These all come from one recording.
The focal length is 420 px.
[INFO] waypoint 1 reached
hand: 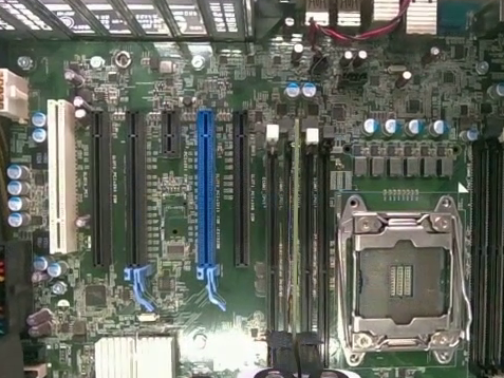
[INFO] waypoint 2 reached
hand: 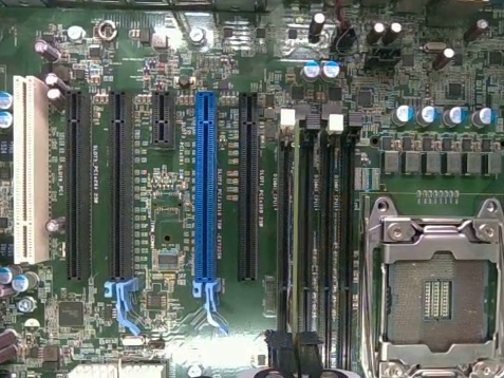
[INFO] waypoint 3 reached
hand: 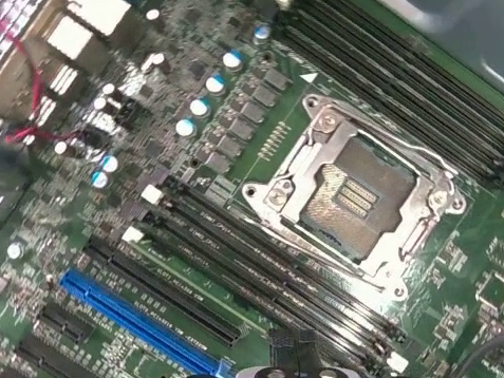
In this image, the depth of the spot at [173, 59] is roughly 22.0 cm.
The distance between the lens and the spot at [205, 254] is 21.2 cm.
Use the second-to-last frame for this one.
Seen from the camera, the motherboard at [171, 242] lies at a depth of 20.7 cm.
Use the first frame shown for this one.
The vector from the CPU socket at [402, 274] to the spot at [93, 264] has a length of 18.1 cm.
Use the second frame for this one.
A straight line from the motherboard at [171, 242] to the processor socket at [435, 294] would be 13.4 cm long.
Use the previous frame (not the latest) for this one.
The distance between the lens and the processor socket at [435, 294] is 20.0 cm.
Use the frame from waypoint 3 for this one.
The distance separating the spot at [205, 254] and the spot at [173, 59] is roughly 10.2 cm.
